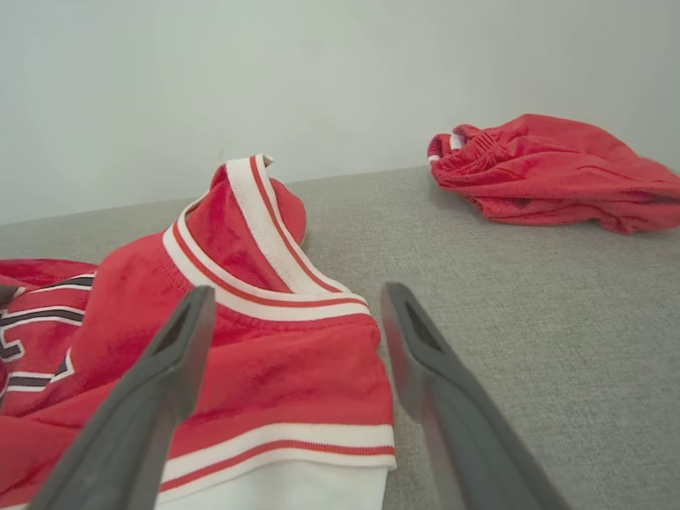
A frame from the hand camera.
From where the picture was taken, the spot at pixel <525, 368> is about 201 mm away.
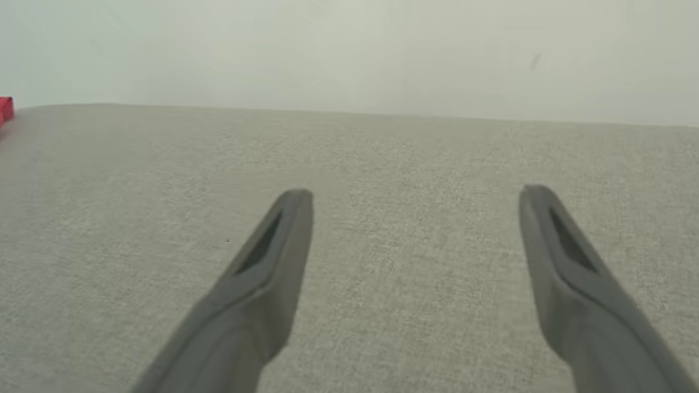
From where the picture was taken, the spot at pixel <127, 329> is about 235 mm away.
